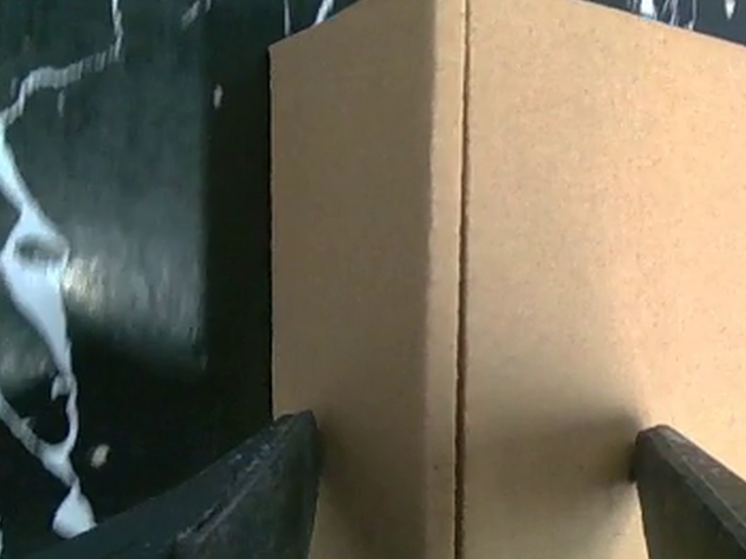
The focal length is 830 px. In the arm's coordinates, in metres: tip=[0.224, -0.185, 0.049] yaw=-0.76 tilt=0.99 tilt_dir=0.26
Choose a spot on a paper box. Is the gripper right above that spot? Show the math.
Paper box: pixel (570, 226)
Where the gripper would land: (481, 442)
Offset right in the image ≈ 0.005 m
Offset up in the image ≈ 0.039 m
Image right, in the arm's axes = (cos(yaw), sin(yaw)) = (cos(-0.76), sin(-0.76)) = (0.725, -0.689)
Image up, in the arm's axes = (-sin(yaw), cos(yaw)) = (0.689, 0.725)
Move = offset right · image right + offset up · image up = 0.005 · (0.725, -0.689) + 0.039 · (0.689, 0.725) = (0.030, 0.025) m
Target = tip + move = (0.224, -0.185) + (0.030, 0.025) = (0.254, -0.160) m
Distance to move = √(0.030² + 0.025²) = 0.039 m
Lined up (within 0.02 m)? 0.039 ≥ 0.02, so no
